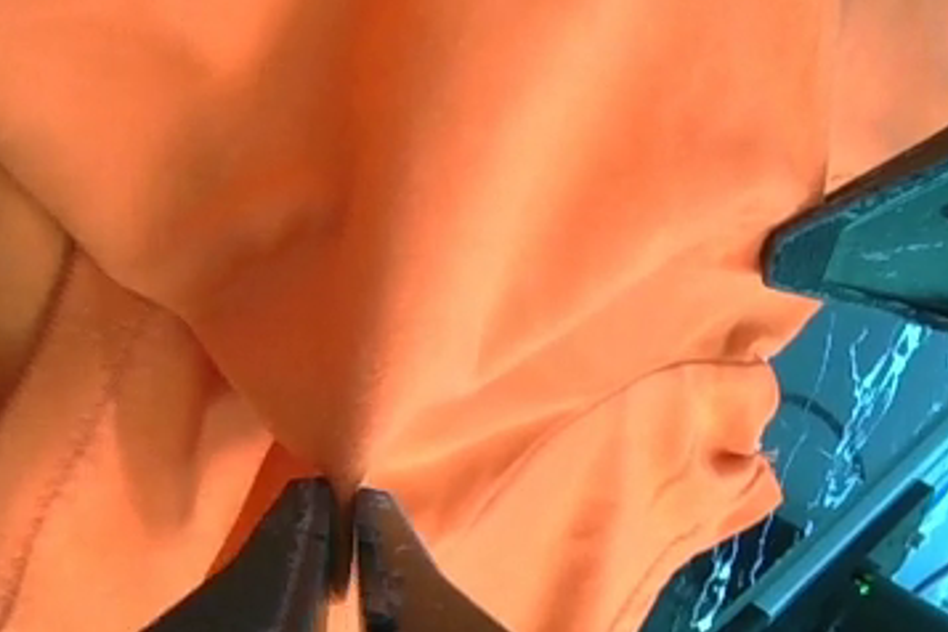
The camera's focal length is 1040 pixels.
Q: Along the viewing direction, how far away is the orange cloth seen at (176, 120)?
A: I'd say 5.5 in.
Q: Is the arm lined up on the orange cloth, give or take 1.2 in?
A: no
